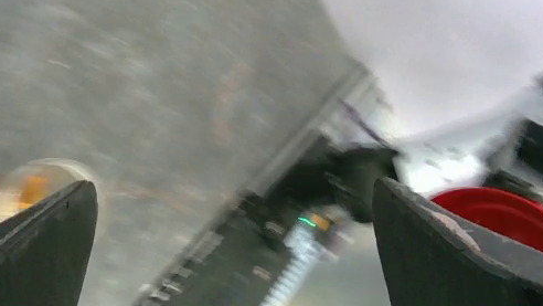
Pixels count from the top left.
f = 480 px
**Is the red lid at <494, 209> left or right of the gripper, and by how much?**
Right by 8.7 cm.

